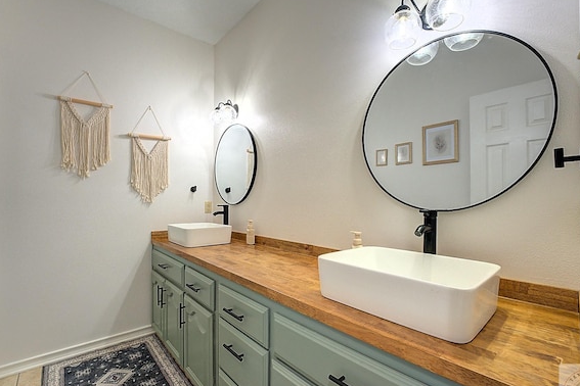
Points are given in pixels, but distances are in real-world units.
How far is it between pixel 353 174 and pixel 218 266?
846mm

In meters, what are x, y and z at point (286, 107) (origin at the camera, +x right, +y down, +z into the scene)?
(-0.02, -0.58, 1.94)

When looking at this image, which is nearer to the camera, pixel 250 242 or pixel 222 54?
pixel 250 242

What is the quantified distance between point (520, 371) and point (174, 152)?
2.58 m

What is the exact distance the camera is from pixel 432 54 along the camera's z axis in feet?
3.91

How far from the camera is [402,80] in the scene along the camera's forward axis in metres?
1.29

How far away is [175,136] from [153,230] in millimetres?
853

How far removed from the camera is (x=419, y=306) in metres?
0.72

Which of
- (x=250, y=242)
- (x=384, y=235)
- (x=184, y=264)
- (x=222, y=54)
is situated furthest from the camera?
(x=222, y=54)

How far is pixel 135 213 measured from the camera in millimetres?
2326

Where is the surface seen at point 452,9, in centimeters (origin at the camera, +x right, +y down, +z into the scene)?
(60, -67, 105)

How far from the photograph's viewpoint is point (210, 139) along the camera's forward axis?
2761 millimetres

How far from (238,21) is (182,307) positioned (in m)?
2.31

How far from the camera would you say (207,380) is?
4.93ft

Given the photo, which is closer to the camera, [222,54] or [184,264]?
[184,264]

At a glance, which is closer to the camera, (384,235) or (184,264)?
(384,235)

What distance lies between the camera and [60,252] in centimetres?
203

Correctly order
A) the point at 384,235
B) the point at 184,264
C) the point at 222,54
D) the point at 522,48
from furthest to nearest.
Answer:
the point at 222,54 → the point at 184,264 → the point at 384,235 → the point at 522,48

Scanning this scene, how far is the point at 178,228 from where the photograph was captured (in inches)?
81.4

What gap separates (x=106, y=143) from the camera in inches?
86.0

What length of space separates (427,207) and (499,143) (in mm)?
344

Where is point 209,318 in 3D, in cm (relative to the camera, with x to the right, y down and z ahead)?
(-42, 66, 146)

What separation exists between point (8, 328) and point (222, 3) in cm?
275
